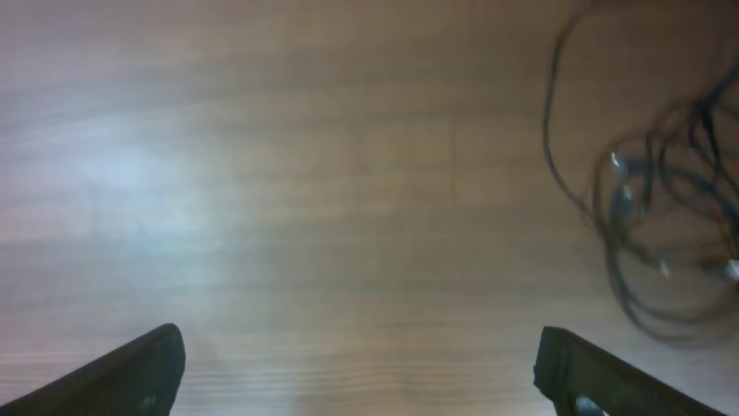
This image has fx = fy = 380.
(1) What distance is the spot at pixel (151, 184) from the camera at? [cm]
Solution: Roughly 45.4 cm from the viewpoint.
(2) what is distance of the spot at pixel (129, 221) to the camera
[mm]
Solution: About 453 mm from the camera.
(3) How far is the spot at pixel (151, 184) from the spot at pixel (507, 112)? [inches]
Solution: 17.0 in or so.
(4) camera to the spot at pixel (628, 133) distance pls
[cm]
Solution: About 41.4 cm from the camera.
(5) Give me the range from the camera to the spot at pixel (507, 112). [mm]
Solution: Somewhere near 426 mm.
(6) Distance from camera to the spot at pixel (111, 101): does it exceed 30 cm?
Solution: yep
